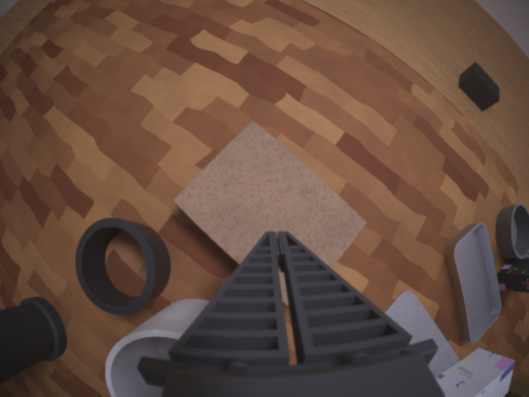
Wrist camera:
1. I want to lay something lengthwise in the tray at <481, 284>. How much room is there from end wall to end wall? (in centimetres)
16.8
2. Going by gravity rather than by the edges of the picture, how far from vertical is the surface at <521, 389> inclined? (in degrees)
0
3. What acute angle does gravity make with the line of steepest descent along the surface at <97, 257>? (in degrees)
0
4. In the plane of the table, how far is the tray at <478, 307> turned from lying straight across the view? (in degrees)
67
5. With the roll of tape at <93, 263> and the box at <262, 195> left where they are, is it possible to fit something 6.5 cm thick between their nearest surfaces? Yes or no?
No.
